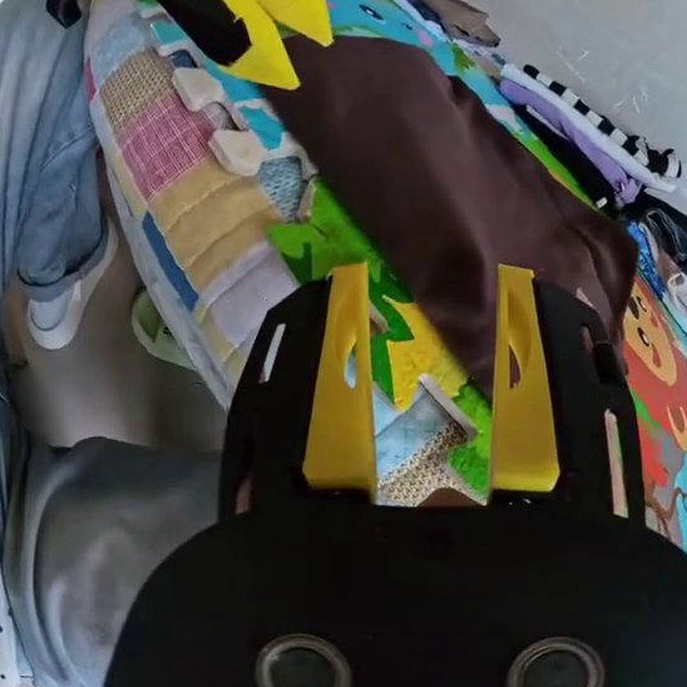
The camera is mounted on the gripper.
> Give me the range from the camera to the point at (435, 446). Answer in a sentence.
From the viewpoint of this photo, the point at (435, 446) is 19.8 centimetres away.
> Where along the depth axis is the point at (613, 131), counting from the camera? Answer in a sentence.
The distance between the camera and the point at (613, 131) comes out to 46.5 centimetres.
> How much farther from the camera is the point at (656, 364) than the point at (215, 181)? Answer in a sentence.
The extra depth of the point at (656, 364) over the point at (215, 181) is 13.2 centimetres.
